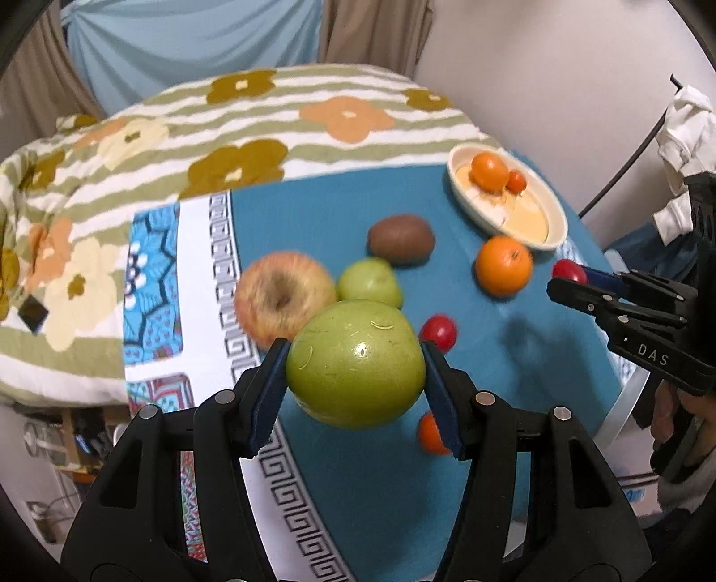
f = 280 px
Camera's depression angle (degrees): 61
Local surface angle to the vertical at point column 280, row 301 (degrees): 73
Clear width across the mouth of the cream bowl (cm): 19.2
